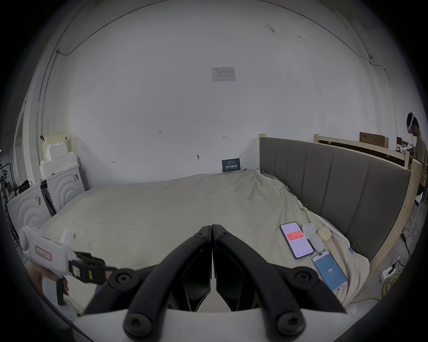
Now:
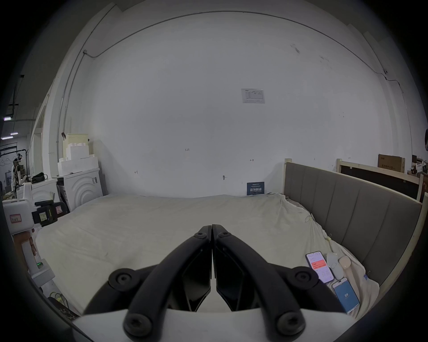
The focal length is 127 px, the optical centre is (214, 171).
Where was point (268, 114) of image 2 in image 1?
[240, 91]
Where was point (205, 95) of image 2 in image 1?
[175, 77]
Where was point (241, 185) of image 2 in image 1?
[217, 163]
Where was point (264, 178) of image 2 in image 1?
[239, 154]
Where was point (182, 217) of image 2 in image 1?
[158, 198]
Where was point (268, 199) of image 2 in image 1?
[243, 174]
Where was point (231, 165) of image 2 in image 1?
[204, 144]
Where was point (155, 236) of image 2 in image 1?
[131, 218]
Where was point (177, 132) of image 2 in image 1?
[149, 116]
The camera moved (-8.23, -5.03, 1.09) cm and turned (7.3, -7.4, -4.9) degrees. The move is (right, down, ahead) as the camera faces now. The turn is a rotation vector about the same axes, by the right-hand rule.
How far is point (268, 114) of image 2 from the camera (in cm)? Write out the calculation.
Match in image 1: (240, 91)
Lens distortion: too large to triangulate
Depth by eye ≈ 106.7 cm
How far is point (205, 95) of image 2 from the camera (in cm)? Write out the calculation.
Match in image 1: (175, 77)
Lens distortion: too large to triangulate
Depth by eye ≈ 108.6 cm
